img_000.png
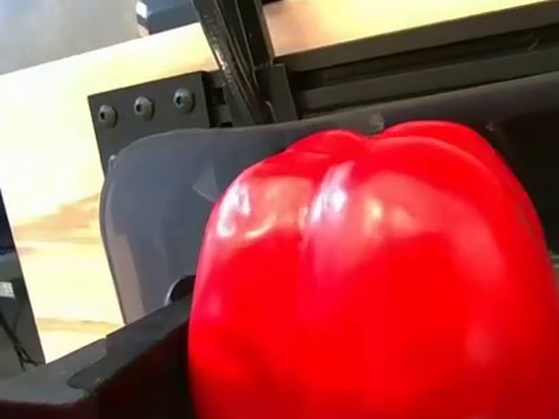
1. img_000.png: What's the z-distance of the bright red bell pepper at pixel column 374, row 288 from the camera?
Looks like 7.0 centimeters.
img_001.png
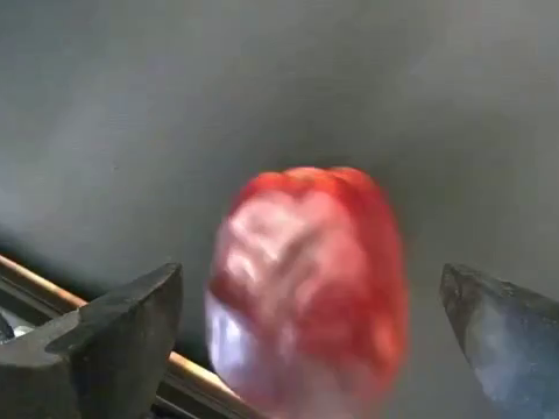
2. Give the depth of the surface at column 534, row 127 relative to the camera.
That's 13.9 centimeters.
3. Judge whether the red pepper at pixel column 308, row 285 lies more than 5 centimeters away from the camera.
yes
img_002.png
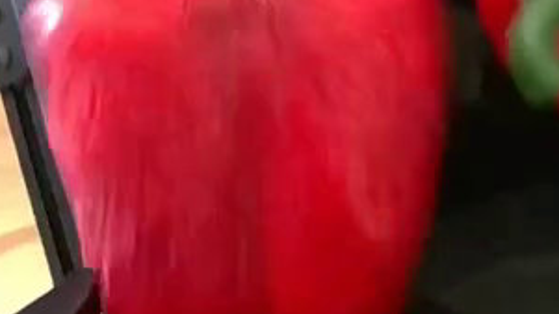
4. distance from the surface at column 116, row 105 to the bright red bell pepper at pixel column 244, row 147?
approx 2.0 centimeters
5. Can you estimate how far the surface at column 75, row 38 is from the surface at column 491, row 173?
Just about 16.2 centimeters.
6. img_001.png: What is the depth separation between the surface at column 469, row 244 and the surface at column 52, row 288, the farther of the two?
Around 2.8 centimeters, I think.
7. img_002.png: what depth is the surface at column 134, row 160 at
Looks like 8.9 centimeters.
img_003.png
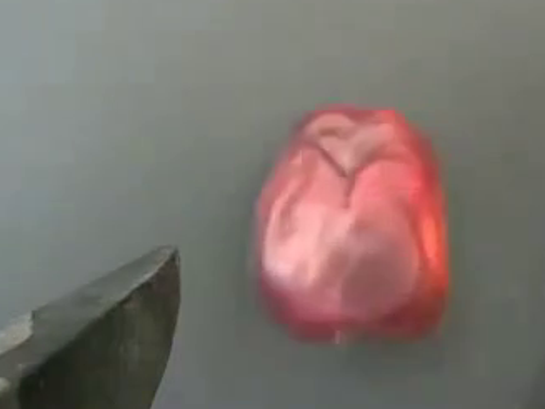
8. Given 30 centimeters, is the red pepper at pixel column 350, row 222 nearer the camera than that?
yes
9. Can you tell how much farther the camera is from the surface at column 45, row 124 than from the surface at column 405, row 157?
The surface at column 45, row 124 is farther by 6.7 centimeters.
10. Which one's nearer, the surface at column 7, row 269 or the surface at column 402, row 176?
The surface at column 402, row 176 is nearer the lens.
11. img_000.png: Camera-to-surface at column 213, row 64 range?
Depth: 19.2 centimeters.
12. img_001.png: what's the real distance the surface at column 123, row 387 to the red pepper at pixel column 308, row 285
Roughly 5.8 centimeters.
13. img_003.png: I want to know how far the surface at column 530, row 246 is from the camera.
Somewhere near 20.4 centimeters.
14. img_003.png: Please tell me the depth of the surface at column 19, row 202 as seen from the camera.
Its depth is about 21.5 centimeters.
